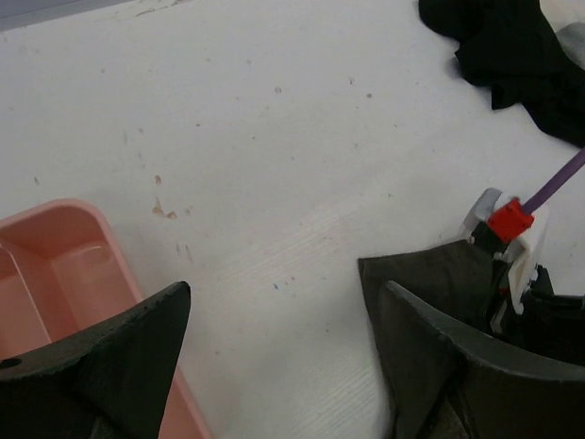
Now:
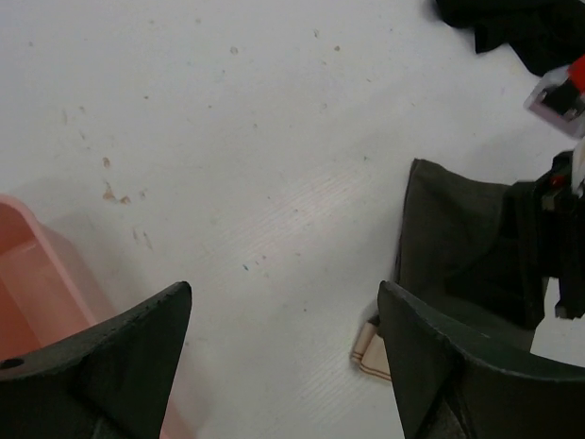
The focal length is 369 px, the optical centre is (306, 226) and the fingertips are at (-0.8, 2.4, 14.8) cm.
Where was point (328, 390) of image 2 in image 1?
[344, 409]
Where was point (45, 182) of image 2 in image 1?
[103, 192]
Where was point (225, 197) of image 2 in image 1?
[261, 220]
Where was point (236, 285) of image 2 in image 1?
[266, 302]
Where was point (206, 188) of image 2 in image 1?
[244, 210]
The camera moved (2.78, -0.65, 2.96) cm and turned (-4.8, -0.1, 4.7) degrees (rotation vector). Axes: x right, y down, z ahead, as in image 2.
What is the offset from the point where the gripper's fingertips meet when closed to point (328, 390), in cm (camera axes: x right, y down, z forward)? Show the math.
Same point in image 1: (344, 409)
Lens distortion: small
Without the rotation = (344, 409) rotated by (4.8, 0.1, -4.7) degrees = (356, 368)
Parallax in x = 356 - 328 = 28 px
Pixels from centre = 356 - 306 = 50 px
Depth = (focal length · move right - pixels from centre · move ahead) / parallax = (369 · 2.78 - 50 · 2.96) / 28 = (1025.82 - 148) / 28 = 877.82 / 28 = 31.4 cm
Right of the camera = (x - centre x) · depth / focal length = (328 - 306) · 31.4 / 369 = 1.9 cm
Down from the camera = (y - centre y) · depth / focal length = (390 - 226) · 31.4 / 369 = 14.0 cm
From the fingertips = (right, down, depth) - fingertips = (1.9, 14.0, 31.4) - (-0.8, 2.4, 14.8) = (2.7, 11.6, 16.6) cm
Between the fingers? no
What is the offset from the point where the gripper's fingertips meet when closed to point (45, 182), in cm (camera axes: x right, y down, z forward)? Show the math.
Same point in image 1: (103, 192)
Lens distortion: small
Without the rotation = (103, 192) rotated by (4.8, 0.1, -4.7) degrees = (99, 178)
Parallax in x = 99 - 45 = 54 px
Pixels from centre = 99 - 306 = -207 px
Depth = (focal length · move right - pixels from centre · move ahead) / parallax = (369 · 2.78 - (-207) · 2.96) / 54 = (1025.82 - (-612.72)) / 54 = 1638.54 / 54 = 30.3 cm
Right of the camera ≈ -21.7 cm
Down from the camera ≈ -3.7 cm
From the fingertips = (right, down, depth) - fingertips = (-21.7, -3.7, 30.3) - (-0.8, 2.4, 14.8) = (-20.9, -6.1, 15.5) cm
Between the fingers? no
